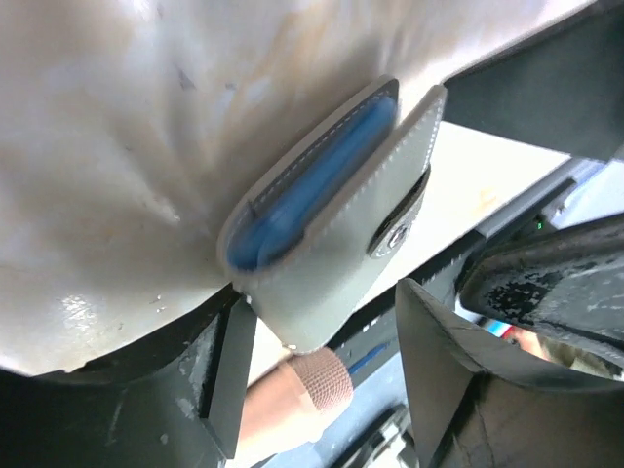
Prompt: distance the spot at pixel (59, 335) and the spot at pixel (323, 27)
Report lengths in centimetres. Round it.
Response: approx. 10 cm

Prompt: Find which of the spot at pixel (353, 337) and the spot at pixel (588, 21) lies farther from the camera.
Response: the spot at pixel (353, 337)

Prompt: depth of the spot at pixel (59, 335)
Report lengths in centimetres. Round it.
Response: approx. 11 cm

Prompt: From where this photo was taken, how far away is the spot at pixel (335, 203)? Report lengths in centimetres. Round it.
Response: approx. 11 cm

